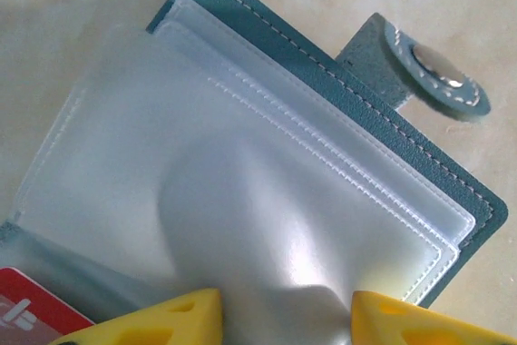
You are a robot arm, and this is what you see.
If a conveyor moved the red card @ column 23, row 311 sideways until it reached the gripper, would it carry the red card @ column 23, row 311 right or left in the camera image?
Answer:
right
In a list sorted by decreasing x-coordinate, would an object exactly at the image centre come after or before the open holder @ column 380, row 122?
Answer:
after
